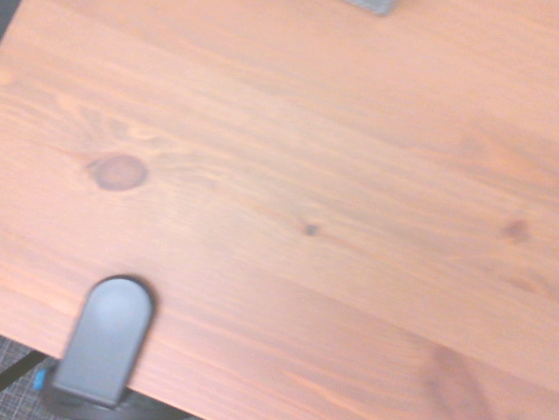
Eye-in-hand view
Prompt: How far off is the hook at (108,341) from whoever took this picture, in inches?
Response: 14 in

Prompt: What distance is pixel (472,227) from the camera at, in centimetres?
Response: 36 cm

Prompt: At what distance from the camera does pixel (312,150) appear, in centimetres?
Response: 36 cm

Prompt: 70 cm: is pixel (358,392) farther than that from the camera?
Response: no

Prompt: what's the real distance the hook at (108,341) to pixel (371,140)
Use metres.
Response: 0.18 m

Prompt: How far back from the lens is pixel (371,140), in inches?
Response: 14 in

